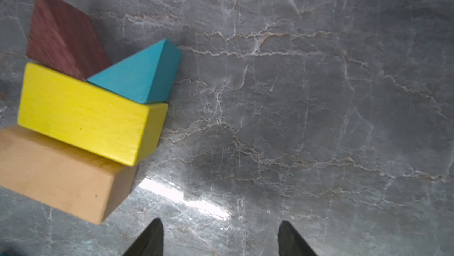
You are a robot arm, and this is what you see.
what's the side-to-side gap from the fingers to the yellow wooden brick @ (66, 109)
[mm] 72 mm left
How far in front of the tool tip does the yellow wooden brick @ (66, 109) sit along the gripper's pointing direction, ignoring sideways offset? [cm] 1.7 cm
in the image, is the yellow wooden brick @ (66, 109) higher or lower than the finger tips higher
